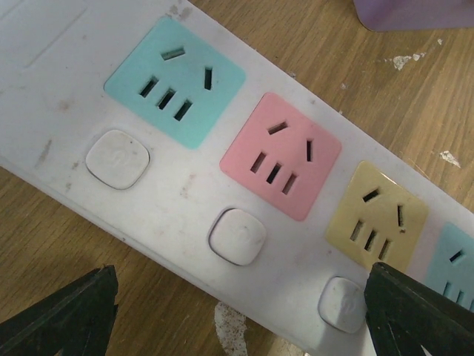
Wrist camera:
- What would it take, sideways and vertically, for the arm to point at the socket strip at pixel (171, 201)? Roughly is fine.
- left 20mm, up 30mm
- Estimate the distance from the camera to the socket strip. Roughly is fine.
- 85mm
